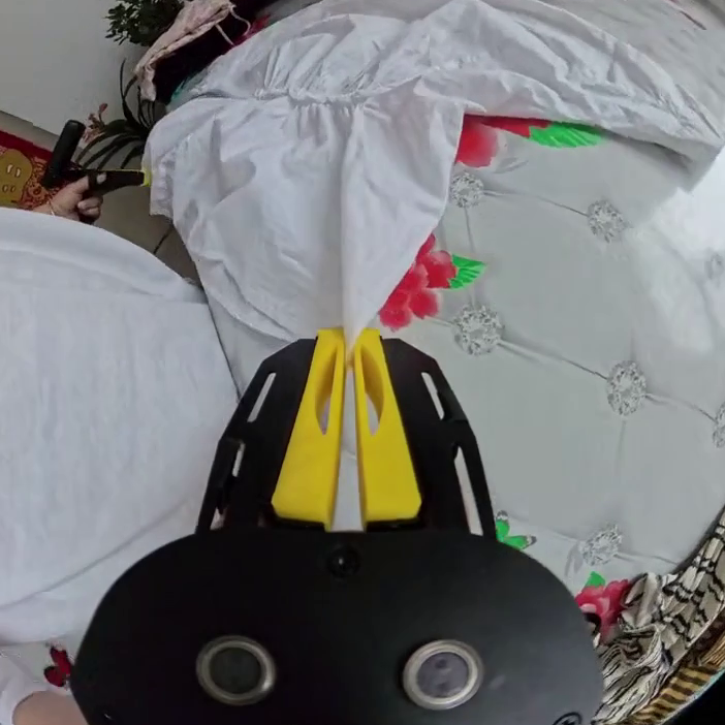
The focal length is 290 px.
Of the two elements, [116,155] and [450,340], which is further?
[116,155]

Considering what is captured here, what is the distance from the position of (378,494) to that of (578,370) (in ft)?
0.842

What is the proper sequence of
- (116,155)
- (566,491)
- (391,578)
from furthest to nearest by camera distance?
1. (116,155)
2. (566,491)
3. (391,578)

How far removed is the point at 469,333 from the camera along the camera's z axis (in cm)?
27.1

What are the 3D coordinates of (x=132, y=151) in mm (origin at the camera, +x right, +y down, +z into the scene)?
(-1595, -1468, 1267)

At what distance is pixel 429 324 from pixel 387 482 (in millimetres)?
235

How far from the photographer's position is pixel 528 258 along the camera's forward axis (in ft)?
0.824

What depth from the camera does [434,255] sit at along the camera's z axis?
287mm

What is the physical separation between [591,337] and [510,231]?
0.427 feet

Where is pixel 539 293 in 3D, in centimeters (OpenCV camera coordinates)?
(17.2, -6.2, 24.7)

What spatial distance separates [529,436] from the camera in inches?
9.56

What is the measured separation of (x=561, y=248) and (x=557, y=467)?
0.682ft

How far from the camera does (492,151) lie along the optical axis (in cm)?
26.5

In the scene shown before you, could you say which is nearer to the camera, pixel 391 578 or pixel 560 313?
pixel 391 578

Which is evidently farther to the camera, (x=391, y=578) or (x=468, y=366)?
(x=468, y=366)

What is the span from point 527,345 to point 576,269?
0.093 meters

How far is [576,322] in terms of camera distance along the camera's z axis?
0.761ft

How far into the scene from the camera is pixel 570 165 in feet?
0.756

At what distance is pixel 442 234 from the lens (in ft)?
0.935

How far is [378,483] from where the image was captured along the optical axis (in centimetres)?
6.7

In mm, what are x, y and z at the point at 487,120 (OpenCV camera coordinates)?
(168, -296, 267)

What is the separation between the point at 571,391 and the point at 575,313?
73 mm

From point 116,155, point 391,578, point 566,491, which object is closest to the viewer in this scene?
point 391,578
